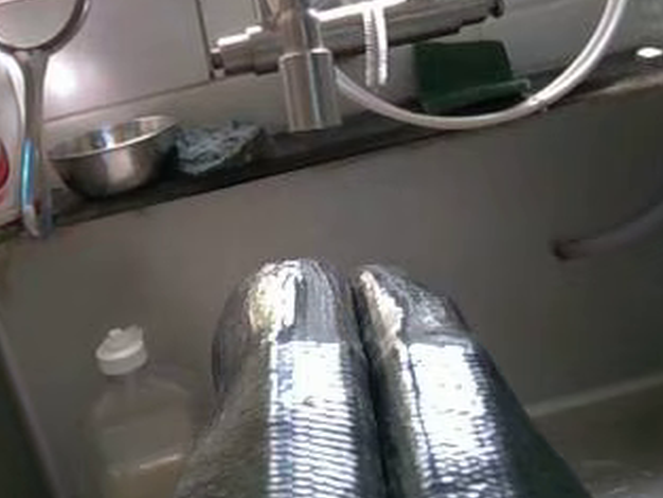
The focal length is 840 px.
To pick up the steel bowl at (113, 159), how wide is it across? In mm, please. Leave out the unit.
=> 76
